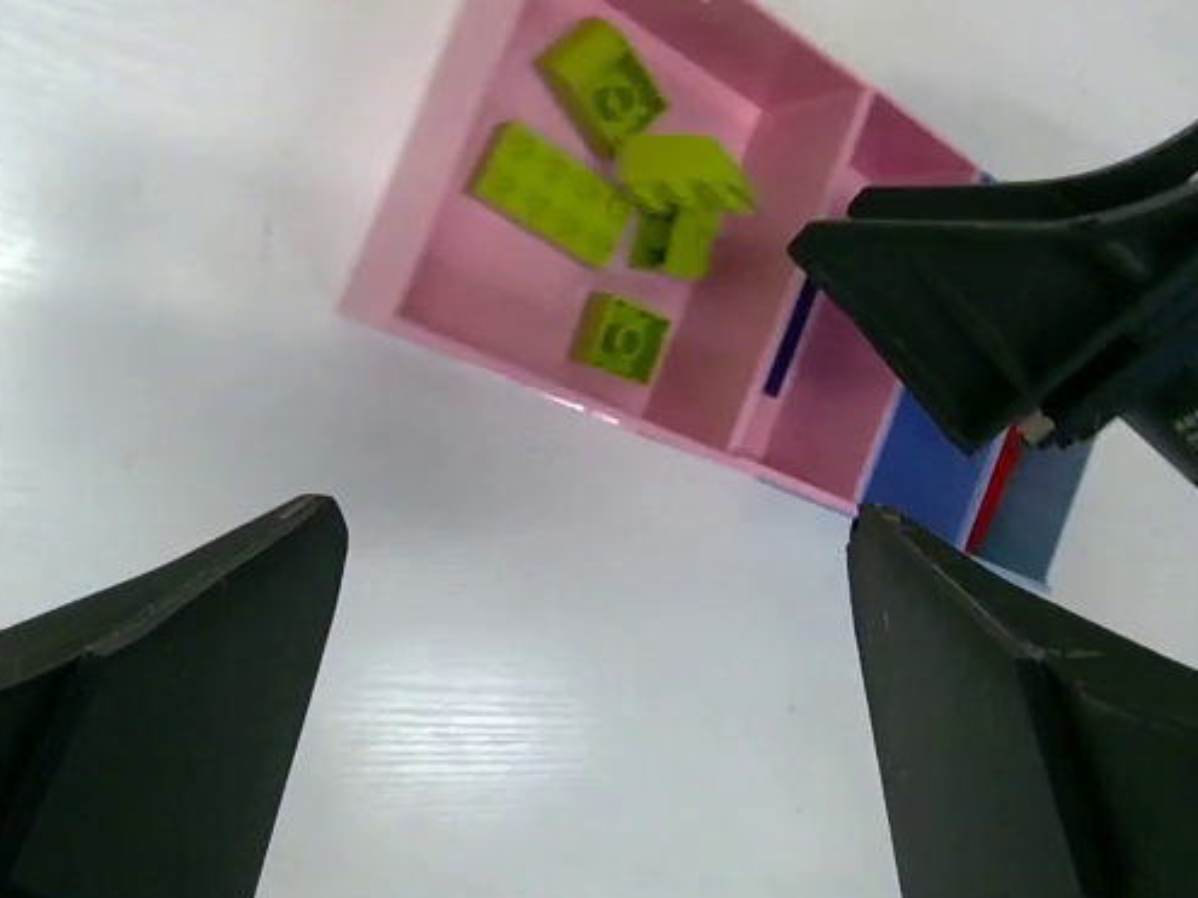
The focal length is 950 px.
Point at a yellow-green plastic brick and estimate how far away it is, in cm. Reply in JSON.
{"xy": [618, 340], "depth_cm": 40.4}
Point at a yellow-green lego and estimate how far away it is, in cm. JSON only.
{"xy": [528, 177], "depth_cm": 37.2}
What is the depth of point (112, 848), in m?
0.09
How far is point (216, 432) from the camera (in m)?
0.35
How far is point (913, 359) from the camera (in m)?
0.27
